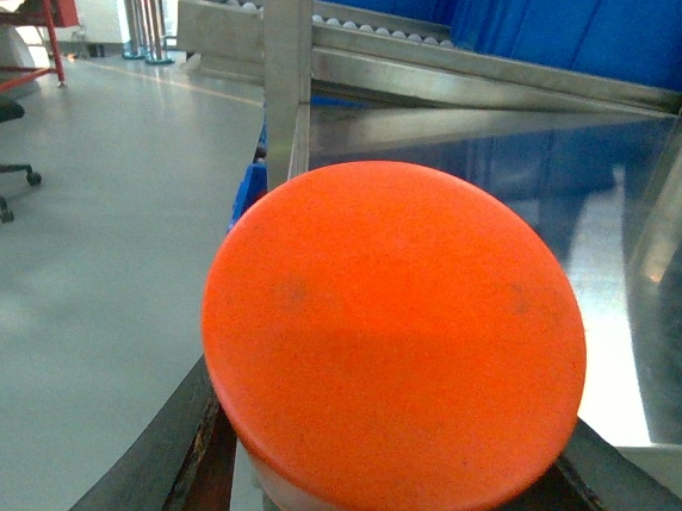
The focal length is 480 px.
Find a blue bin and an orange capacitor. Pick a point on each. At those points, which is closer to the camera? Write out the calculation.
Blue bin: at (564, 7), depth ≈ 71.6 cm
Orange capacitor: at (394, 331), depth ≈ 6.3 cm
Comparison: 6.3 < 71.6
Closer: orange capacitor
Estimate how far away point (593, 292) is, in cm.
31.9
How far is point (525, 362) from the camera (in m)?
0.061
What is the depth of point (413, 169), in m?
0.063
